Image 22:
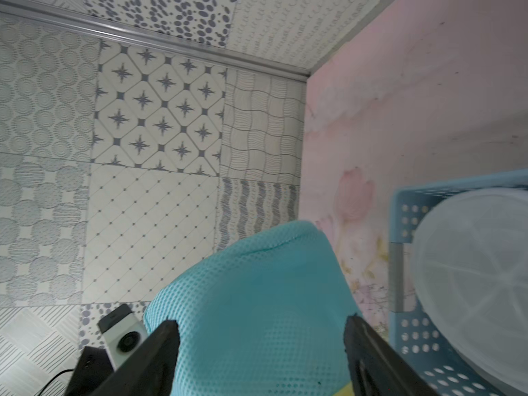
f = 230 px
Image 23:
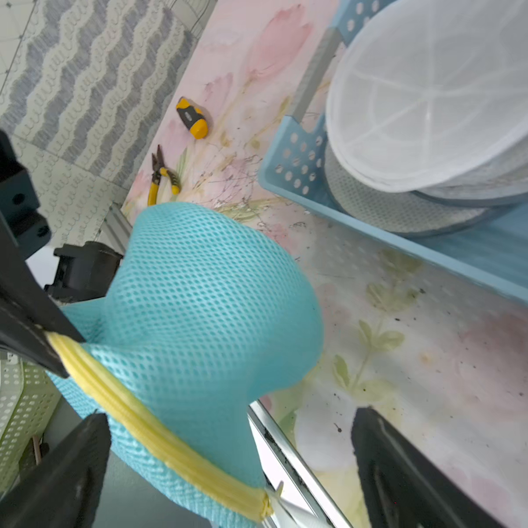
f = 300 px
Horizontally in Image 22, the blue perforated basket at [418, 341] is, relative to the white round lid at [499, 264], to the left.
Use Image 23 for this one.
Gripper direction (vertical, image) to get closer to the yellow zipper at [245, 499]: down.
